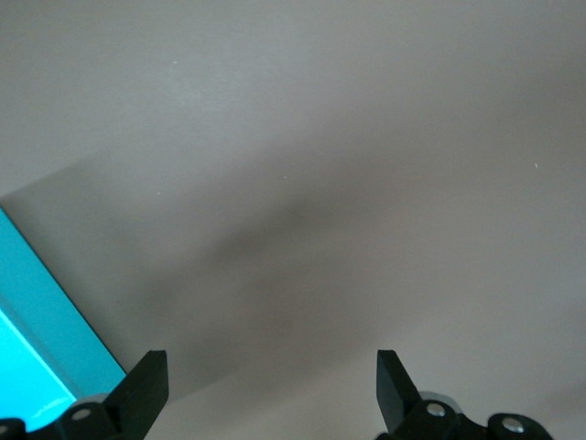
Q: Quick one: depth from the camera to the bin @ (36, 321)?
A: Approximately 36.3 cm
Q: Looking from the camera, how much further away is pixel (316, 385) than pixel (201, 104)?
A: Approximately 12.8 cm
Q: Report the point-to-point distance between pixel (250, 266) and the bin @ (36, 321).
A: Approximately 23.4 cm
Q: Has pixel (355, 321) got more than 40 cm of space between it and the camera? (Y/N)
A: Y
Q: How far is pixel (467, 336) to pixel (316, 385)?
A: Approximately 24.2 cm
